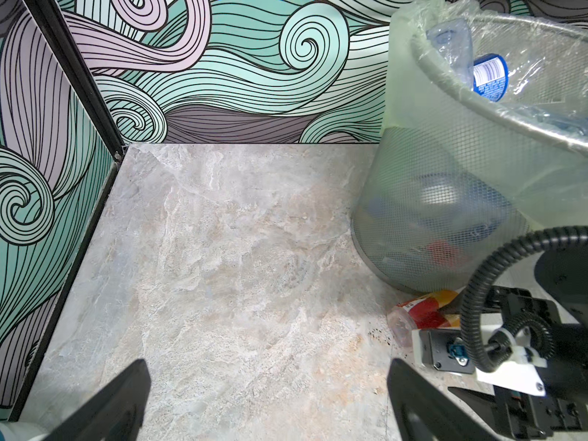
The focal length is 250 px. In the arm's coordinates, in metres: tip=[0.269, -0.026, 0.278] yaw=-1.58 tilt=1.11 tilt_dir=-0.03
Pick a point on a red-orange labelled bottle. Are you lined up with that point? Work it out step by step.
Red-orange labelled bottle: at (425, 311)
Going straight down, the gripper lands at: (262, 402)
Error right in the image ≈ 0.218 m
Error up in the image ≈ 0.092 m
Image right, in the arm's axes = (cos(yaw), sin(yaw)) = (cos(-1.58), sin(-1.58)) = (-0.009, -1.000)
Image up, in the arm's axes = (-sin(yaw), cos(yaw)) = (1.000, -0.009)
Move = error right × image right + error up × image up = 0.218 × (-0.009, -1.000) + 0.092 × (1.000, -0.009) = (0.090, -0.219) m
New position = tip + move = (0.269, -0.026) + (0.090, -0.219) = (0.359, -0.245) m
Distance to move = √(0.090² + (-0.219)²) = 0.237 m
Lined up (within 0.02 m)? 0.237 ≥ 0.02, so no
